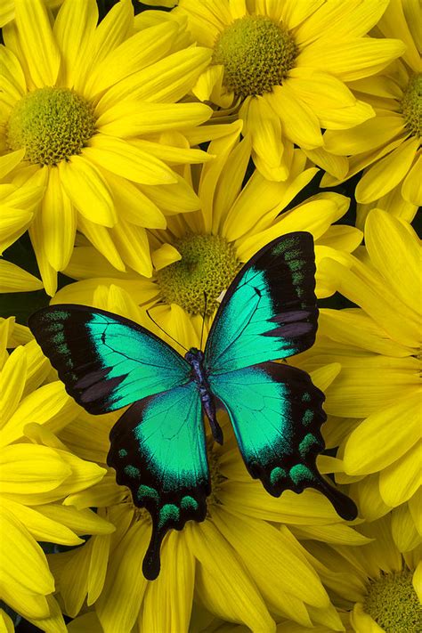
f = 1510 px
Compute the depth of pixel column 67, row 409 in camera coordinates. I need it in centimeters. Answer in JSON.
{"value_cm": 42.8}
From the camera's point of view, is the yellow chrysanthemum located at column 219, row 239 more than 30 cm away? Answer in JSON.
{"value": true}
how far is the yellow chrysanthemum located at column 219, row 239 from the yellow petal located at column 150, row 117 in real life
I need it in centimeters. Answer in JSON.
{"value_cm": 5.4}
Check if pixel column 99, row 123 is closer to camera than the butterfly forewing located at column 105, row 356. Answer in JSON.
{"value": false}
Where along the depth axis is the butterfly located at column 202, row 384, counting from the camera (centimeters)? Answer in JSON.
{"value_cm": 40.3}
